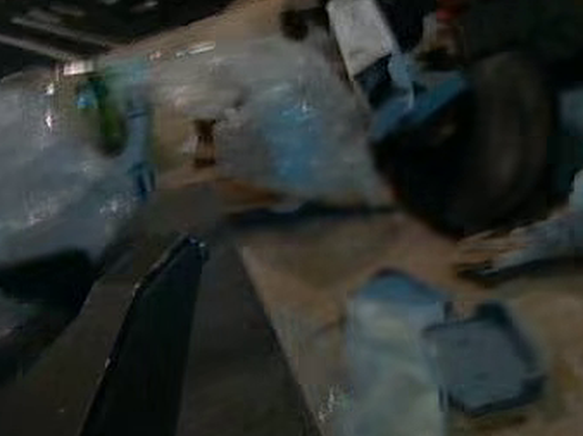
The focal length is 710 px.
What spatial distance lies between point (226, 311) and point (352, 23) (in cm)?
28.0

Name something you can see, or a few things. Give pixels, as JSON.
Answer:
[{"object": "crumpled clear wrapper", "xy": [397, 414]}]

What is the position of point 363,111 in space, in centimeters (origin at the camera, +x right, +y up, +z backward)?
(4.0, 5.9, -38.8)

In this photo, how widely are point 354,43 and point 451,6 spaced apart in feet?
0.341

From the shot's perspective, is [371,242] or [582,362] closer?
[582,362]

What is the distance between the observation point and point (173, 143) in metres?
0.380

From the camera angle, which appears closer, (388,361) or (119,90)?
(388,361)

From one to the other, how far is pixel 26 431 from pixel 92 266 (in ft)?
0.609

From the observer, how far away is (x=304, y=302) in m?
0.310

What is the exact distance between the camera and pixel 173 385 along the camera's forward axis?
96 millimetres

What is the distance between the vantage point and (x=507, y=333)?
0.870ft

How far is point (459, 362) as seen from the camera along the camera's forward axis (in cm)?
24.5

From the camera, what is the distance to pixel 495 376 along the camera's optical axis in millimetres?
243

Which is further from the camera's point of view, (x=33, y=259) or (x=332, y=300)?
(x=332, y=300)

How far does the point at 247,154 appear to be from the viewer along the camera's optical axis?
1.132ft

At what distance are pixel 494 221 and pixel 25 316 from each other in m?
0.209

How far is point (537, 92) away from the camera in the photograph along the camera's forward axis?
0.366m

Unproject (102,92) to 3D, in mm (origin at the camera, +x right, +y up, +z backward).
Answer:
(-108, 73, -416)
